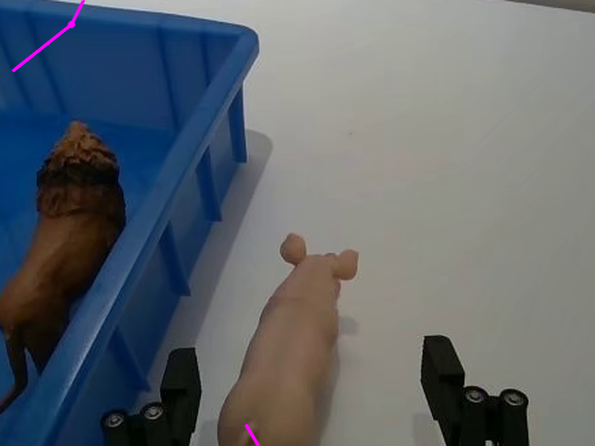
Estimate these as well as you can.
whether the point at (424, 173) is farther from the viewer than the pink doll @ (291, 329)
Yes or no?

Yes

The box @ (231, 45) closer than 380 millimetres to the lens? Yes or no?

Yes

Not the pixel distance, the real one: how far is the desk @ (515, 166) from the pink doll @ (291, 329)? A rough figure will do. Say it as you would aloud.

One hundred ninety-three millimetres

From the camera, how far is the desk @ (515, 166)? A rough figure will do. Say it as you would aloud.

Three hundred seven millimetres

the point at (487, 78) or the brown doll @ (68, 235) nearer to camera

The brown doll @ (68, 235)

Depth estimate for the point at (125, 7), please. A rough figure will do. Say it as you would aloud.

Four hundred eighteen millimetres

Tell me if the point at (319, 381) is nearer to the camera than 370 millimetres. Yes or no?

Yes

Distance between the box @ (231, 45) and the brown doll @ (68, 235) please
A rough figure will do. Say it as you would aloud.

One hundred twenty-five millimetres

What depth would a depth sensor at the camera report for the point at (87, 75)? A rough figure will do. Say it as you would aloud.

Two hundred ninety-six millimetres

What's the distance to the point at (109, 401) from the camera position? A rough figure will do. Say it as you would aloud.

One hundred eighty millimetres

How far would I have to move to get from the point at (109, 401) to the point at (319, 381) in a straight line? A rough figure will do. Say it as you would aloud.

Seventy-two millimetres

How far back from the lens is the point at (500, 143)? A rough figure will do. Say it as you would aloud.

Three hundred twenty millimetres

